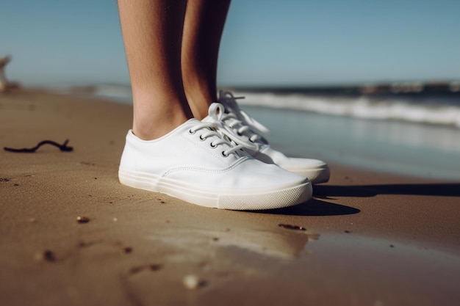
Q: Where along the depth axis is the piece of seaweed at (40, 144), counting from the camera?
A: 45.2 inches
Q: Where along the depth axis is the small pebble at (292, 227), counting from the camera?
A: 30.7 inches
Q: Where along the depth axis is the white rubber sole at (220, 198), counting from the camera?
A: 32.5 inches
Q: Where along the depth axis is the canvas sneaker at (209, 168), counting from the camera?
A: 33.4 inches
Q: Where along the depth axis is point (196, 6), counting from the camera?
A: 41.8 inches
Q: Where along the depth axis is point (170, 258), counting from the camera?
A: 26.2 inches
